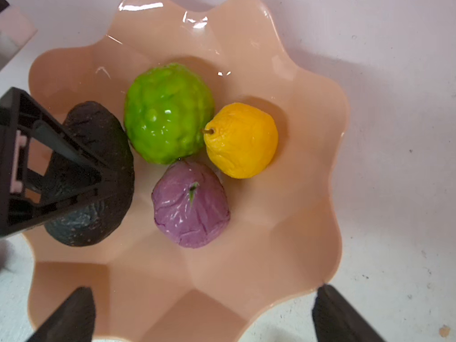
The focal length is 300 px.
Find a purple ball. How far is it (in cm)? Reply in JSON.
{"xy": [190, 198], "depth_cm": 19.9}
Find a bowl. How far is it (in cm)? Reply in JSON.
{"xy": [181, 301], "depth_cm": 21.0}
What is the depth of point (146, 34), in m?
0.26
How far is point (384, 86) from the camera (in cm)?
26.3
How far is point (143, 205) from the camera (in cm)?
25.8
